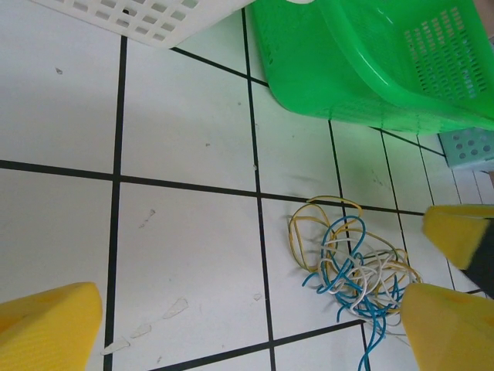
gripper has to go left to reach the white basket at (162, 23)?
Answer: Yes.
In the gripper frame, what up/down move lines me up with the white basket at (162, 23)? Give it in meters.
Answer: Move 0.079 m up.
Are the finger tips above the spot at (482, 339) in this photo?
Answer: Yes.
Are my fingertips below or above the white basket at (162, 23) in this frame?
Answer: The fingertips appear below the white basket at (162, 23) in the frame.
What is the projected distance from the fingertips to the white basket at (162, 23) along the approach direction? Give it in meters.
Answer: Still 0.120 m.
